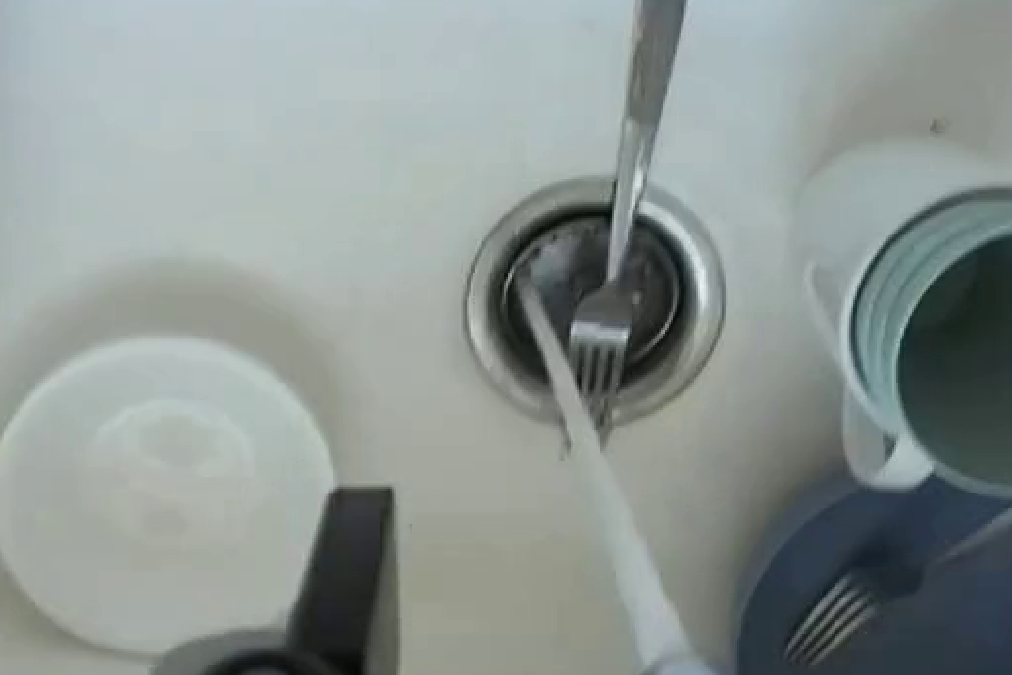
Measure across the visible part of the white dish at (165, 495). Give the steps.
Physical size ~ 14.4 cm
Opposite edges: (101, 645), (209, 342)
Size in pixels = sqrt((209 - 101)**2 + (645 - 342)**2) = 322 px
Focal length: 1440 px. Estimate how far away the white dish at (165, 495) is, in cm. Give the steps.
Depth = focal length * physical size / size in pixels = 1440 * 14.4 / 322 = 64.4 cm
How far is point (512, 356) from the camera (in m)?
0.616
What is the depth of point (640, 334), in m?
0.619
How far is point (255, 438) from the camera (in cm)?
60.9
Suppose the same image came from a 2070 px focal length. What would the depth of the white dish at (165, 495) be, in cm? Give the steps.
Depth = focal length * physical size / size in pixels = 2070 * 14.4 / 322 = 92.6 cm
